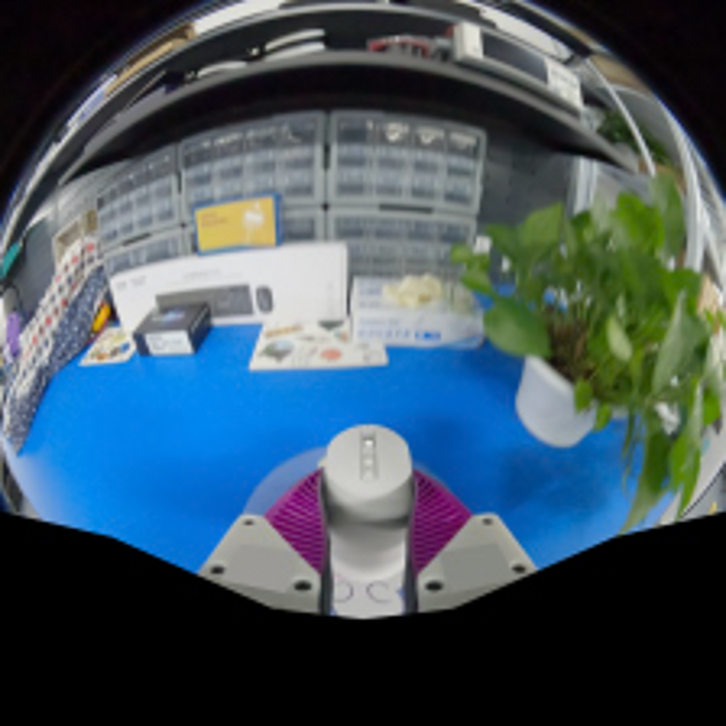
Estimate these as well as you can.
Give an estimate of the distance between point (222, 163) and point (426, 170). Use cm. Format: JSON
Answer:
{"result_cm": 36.4}
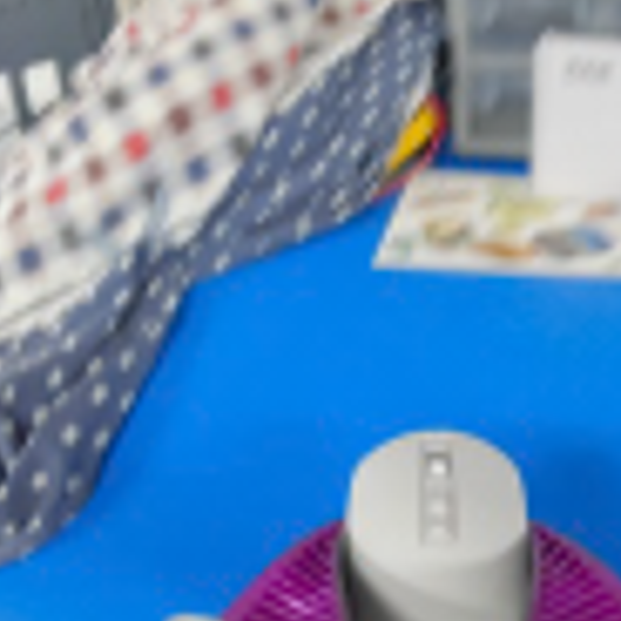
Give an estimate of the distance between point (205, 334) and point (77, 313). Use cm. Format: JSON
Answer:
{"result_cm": 9.2}
